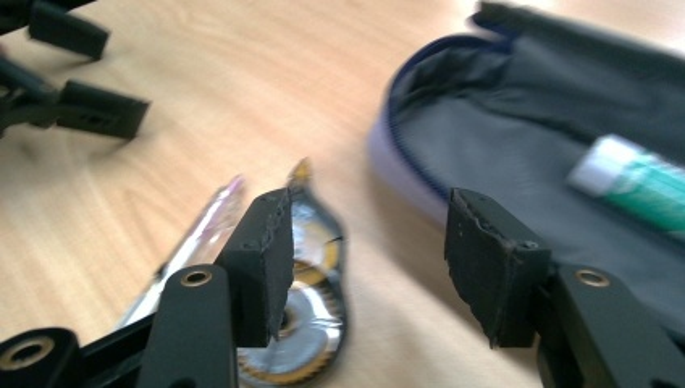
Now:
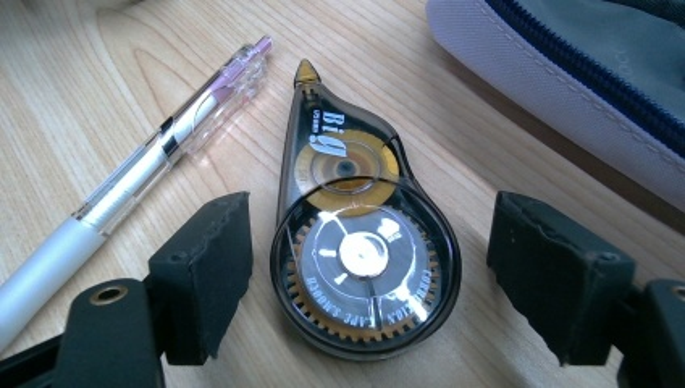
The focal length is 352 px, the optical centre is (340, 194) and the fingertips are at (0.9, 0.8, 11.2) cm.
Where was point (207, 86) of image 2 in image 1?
[197, 223]
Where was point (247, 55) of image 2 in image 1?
[225, 197]
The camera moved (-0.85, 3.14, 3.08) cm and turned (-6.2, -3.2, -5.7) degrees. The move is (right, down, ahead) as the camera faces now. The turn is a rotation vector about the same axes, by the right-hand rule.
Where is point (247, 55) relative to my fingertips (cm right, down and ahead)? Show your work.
In image 1: (225, 197)
Lens distortion: small
Corrected for the turn = (225, 197) rotated by (6.2, 3.2, 5.7) degrees = (248, 149)
Parallax in y = 149 − 55 = 94 px
Pixels from centre = 149 − 194 = -45 px
Depth = (focal length × move down − pixels from centre × move ahead) / parallax = (352 × 3.14 − (-45) × 3.08) / 94 = (1105.28 − (-138.6)) / 94 = 1243.88 / 94 = 13.2 cm
Right of the camera = (x − centre x) × depth / focal length = (247 − 340) × 13.2 / 352 = -3.5 cm
Down from the camera = (y − centre y) × depth / focal length = (55 − 194) × 13.2 / 352 = -5.2 cm
Offset = (right, down, depth) − fingertips = (-3.5, -5.2, 13.2) − (0.9, 0.8, 11.2) = (-4.4, -6.0, 2.0) cm
Would closing now pinch that exact spot? no
